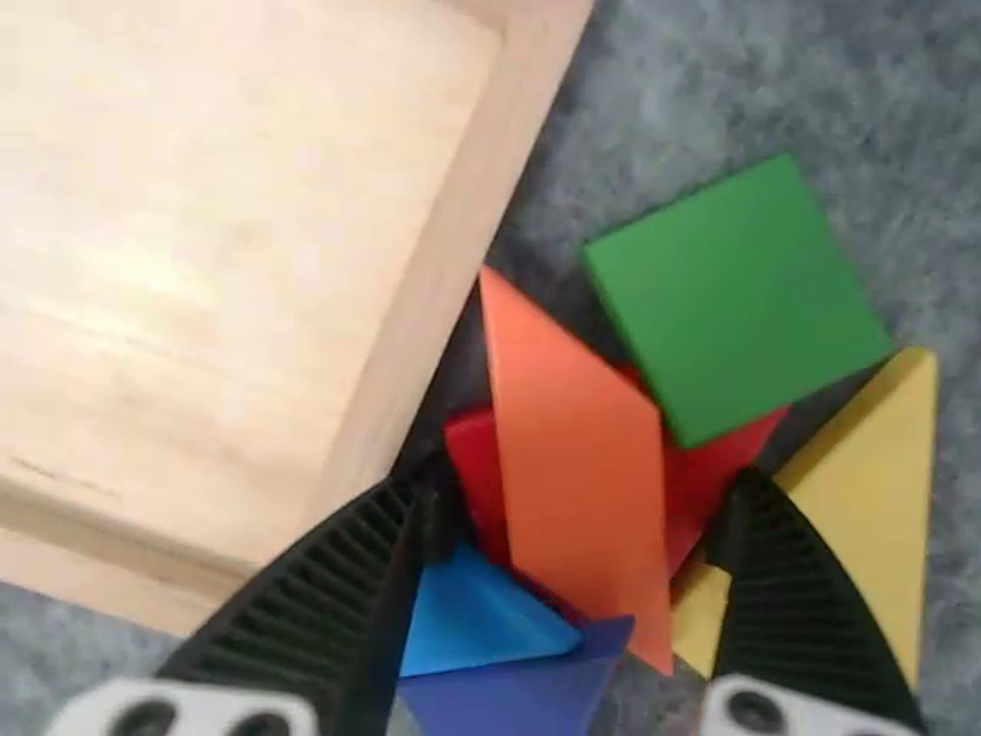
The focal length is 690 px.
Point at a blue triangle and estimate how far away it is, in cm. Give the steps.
Pixel: (462, 614)
Endpoints: (475, 551), (492, 663)
Apparent size = √((492 - 475)² + (663 - 551)²) = 113 px
Actual size ≈ 1.8 cm
Distance from the camera = focal length × actual size / apparent size = 690 × 1.8 / 113 = 11.0 cm
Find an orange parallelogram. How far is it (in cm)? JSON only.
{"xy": [575, 476], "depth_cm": 11.0}
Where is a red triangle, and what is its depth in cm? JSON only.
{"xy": [474, 460], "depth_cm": 11.5}
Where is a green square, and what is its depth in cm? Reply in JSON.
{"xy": [736, 301], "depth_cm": 10.6}
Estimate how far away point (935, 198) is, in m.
0.118
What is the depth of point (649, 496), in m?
0.111
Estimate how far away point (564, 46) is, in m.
0.100
